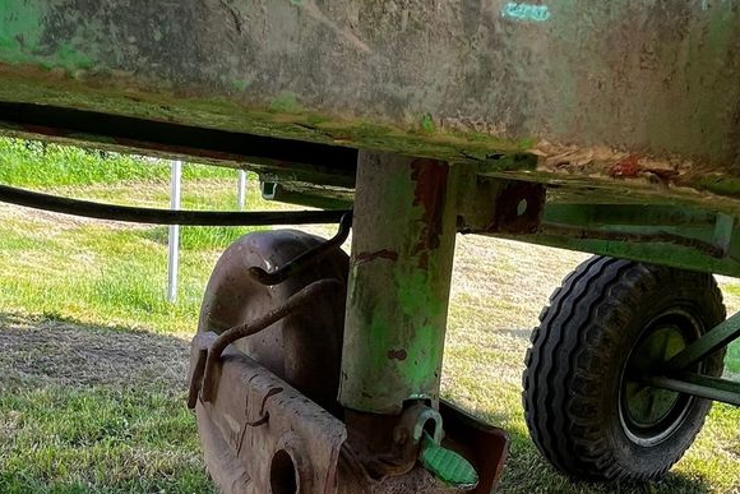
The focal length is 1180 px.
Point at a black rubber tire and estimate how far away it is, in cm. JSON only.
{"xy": [600, 364], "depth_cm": 407.5}
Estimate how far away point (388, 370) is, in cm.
213.4
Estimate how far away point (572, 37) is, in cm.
158.2
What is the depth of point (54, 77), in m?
1.40
